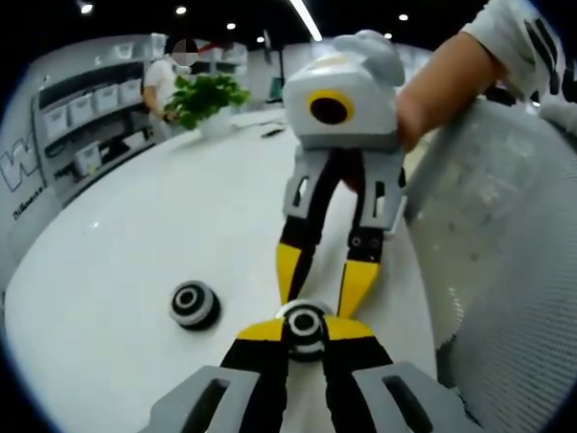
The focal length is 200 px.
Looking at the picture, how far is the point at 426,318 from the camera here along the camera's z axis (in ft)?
0.39

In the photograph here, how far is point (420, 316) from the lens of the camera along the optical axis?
123 mm

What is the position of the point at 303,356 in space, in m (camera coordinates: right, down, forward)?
(0.008, 0.087, 0.105)

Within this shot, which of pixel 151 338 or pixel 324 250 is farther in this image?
pixel 324 250

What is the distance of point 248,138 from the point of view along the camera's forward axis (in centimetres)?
68.2

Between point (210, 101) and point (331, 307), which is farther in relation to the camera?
point (210, 101)

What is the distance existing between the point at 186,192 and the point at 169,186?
8.4 cm

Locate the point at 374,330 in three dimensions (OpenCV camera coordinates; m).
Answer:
(0.062, 0.083, 0.122)

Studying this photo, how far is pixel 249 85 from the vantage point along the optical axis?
14.345 feet

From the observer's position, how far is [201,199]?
31.6cm

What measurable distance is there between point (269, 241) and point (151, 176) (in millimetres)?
486

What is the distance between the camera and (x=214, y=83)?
62.7 centimetres

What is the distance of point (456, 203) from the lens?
7.23 inches

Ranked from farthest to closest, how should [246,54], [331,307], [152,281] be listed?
[246,54] > [152,281] > [331,307]

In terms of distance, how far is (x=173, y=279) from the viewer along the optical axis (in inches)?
7.02

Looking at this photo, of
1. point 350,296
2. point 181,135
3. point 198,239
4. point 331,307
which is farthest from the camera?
point 181,135

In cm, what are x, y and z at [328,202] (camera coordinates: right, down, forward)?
(3.4, -1.2, 17.0)

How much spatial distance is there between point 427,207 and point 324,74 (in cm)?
23.1

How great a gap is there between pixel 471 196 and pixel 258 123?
1.01 metres

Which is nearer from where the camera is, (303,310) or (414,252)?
(303,310)

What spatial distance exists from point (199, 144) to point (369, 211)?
2.617ft

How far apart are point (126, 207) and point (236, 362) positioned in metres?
0.44

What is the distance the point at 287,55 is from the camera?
405.8 centimetres
